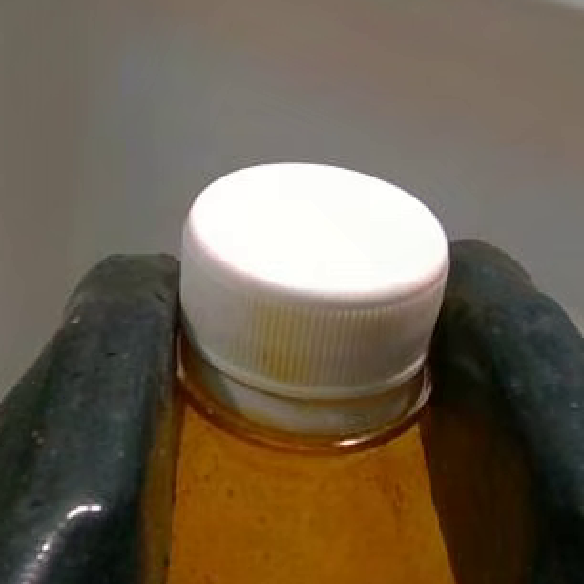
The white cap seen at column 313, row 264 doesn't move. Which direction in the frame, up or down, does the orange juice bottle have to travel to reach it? up
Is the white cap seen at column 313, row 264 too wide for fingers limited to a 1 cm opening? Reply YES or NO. YES
